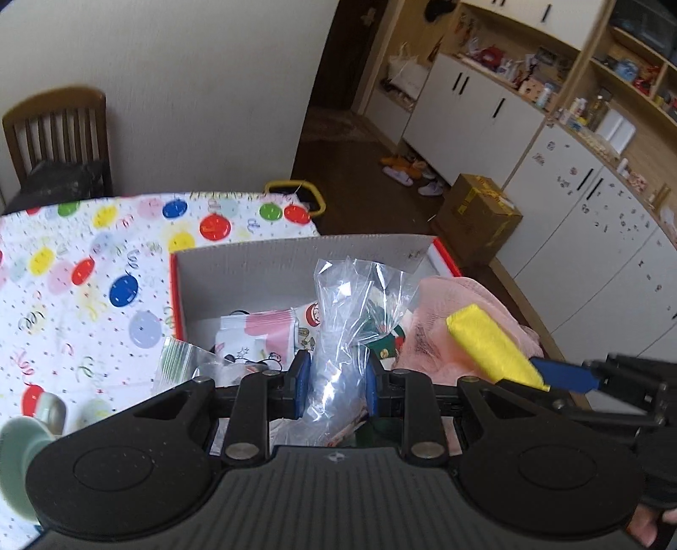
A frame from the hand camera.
Between the open cardboard box seen at 295,258 and the point at 365,300, what's closest to the camera? Answer in JSON.
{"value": "point at 365,300"}
Please identify which of the point at 438,63 and the point at 77,258 is nearest the camera. Answer in JSON.
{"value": "point at 77,258"}
Given 20 inches, is the balloon-pattern tablecloth seen at 85,270 nearer the camera than that? Answer in JSON.
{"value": true}
Tell me the distance from the camera to the point at 436,190. (Unit: inches) Answer in JSON.
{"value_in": 86.2}
farther from camera: the point at 509,82 than the point at 72,389? Answer in JSON.
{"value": true}
Would you say the point at 155,354 lies more than 20 inches from where the camera is? Answer in JSON.
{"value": false}
Determine the distance from the balloon-pattern tablecloth seen at 85,270 to the open cardboard box seen at 295,258. (Unit: inches) Answer in JSON.
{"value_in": 11.0}
